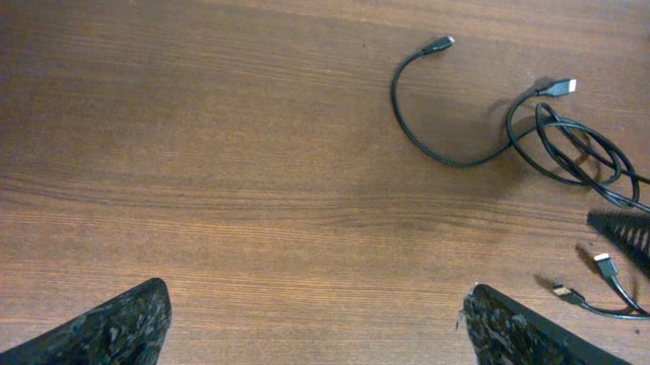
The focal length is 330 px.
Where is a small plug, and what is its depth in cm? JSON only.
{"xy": [563, 86], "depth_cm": 43.2}
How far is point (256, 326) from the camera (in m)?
0.306
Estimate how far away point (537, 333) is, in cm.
6.9
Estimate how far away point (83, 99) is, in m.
0.353
